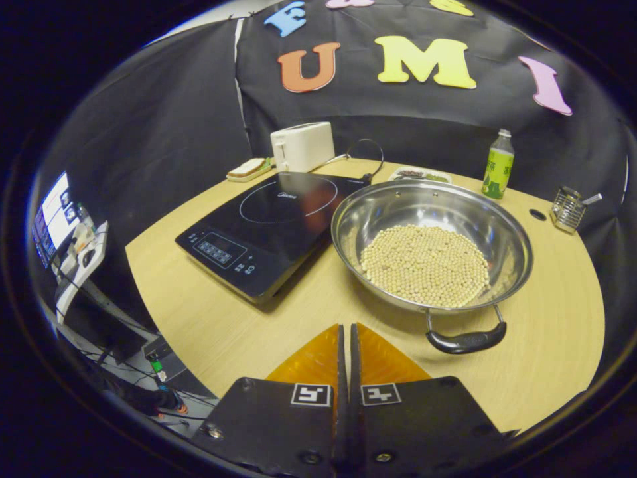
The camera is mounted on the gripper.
- What's the camera depth reading for the table at (216, 318) (inches)? Answer in JSON.
- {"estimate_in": 10}
- Give me the range from the camera to the point at (175, 234). (in inches) Answer in JSON.
- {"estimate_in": 17}
- If I'm looking through this camera, how far away is the point at (482, 241) (inches)? Answer in JSON.
- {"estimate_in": 10}
- depth of the point at (371, 377)
(in inches) Answer in JSON.
- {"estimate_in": 3}
